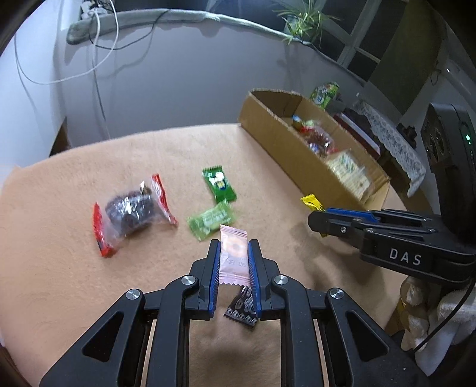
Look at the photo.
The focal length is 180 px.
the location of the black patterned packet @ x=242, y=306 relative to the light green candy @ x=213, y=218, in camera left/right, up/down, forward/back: 0.028 m right, 0.070 m down and 0.046 m back
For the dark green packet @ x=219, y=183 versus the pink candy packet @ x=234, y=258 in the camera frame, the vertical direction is up.
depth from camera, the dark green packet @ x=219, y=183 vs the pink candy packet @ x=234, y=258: farther
